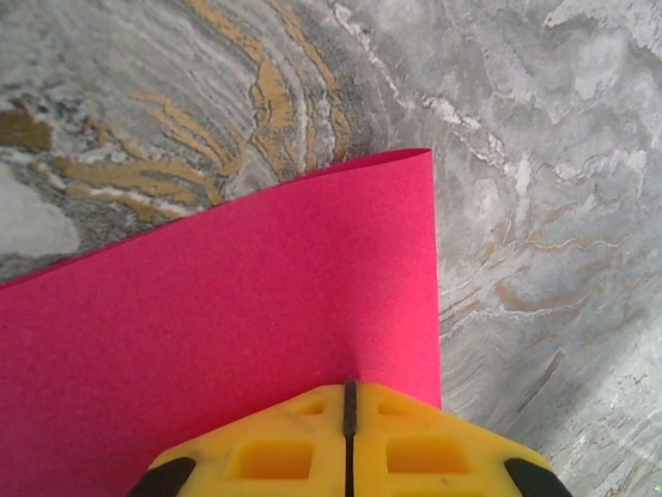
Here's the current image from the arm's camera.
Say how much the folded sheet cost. Can't tell from the photo.
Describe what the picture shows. Yellow gripper fingers are over a folded pinkish-red sheet that lies on a grey, marbled surface with white and tan veins.
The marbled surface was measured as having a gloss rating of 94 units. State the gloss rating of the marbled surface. 94 units.
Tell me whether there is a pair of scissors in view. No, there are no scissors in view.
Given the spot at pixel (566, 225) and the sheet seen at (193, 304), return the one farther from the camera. spot at pixel (566, 225)
